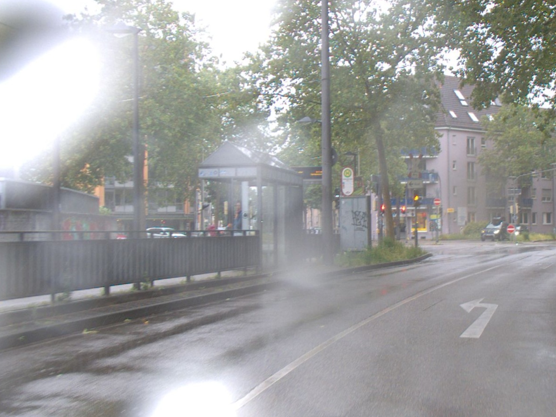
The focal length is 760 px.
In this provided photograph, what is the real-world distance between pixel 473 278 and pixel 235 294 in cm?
662

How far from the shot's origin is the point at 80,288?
12948mm

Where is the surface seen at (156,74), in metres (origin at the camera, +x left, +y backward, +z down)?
(8.20, -52.29, -8.67)

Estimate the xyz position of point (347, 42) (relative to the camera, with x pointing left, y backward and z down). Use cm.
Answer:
(-320, -3500, -736)

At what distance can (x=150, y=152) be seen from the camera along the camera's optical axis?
152 ft

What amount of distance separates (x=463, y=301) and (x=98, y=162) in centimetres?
3908

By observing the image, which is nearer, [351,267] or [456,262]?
[351,267]

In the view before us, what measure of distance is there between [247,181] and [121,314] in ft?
38.1

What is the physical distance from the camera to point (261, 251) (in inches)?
736

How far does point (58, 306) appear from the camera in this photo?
11.0 meters

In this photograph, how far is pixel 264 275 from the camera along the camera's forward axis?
18.5 m

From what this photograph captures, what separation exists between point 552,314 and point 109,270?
691 cm

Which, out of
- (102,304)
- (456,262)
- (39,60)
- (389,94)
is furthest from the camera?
(39,60)

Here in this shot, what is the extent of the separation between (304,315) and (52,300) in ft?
11.7

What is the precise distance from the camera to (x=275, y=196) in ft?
65.7

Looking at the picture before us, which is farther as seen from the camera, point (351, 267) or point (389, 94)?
point (389, 94)

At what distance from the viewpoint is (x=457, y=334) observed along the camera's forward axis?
891 centimetres

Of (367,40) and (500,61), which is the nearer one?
(500,61)

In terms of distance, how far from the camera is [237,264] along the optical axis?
17.2 metres

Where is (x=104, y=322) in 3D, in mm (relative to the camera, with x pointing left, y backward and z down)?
(2460, -11132, 1558)

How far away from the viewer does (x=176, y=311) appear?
1310 cm

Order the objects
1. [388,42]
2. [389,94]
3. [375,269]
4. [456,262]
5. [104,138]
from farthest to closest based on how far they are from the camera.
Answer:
[104,138] > [456,262] > [389,94] > [388,42] > [375,269]

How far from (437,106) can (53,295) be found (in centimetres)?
2449
